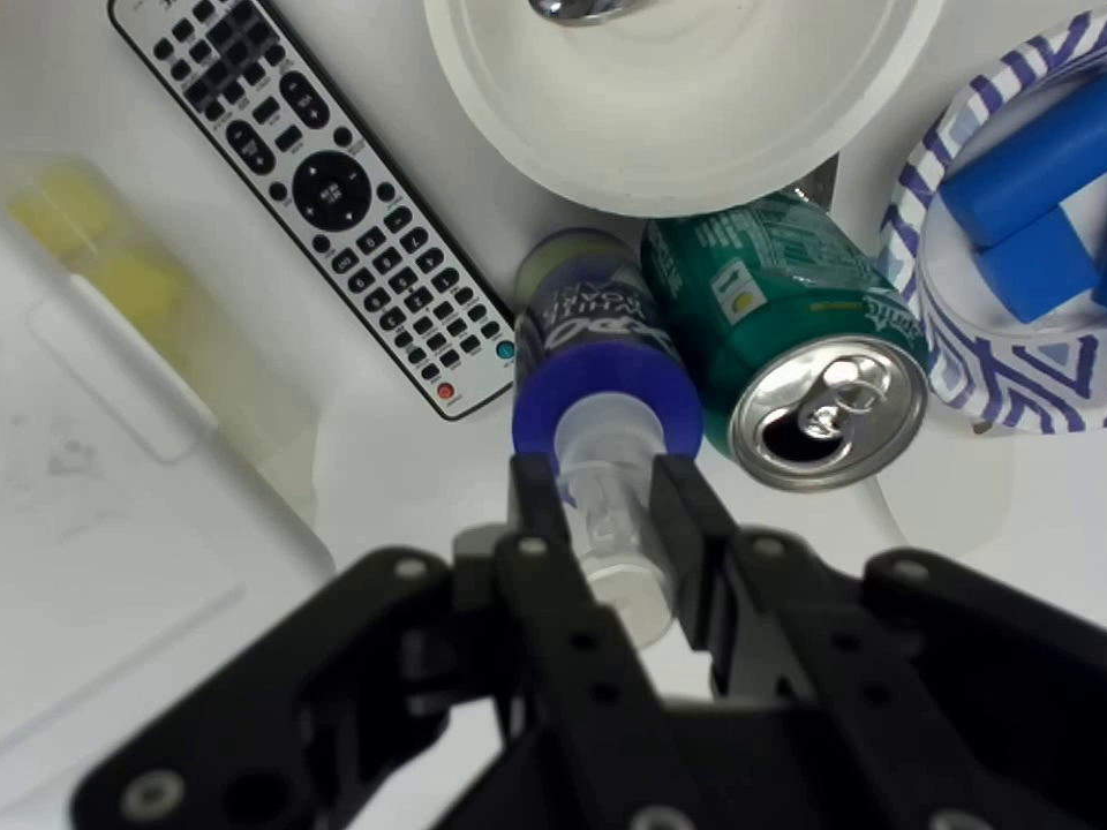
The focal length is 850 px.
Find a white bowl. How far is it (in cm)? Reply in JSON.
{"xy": [667, 111], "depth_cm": 29.6}
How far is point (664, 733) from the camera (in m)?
0.080
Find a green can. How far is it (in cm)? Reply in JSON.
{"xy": [795, 330], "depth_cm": 22.6}
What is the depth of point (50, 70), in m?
0.324
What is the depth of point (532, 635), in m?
0.098
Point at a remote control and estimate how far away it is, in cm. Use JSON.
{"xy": [221, 50], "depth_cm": 29.8}
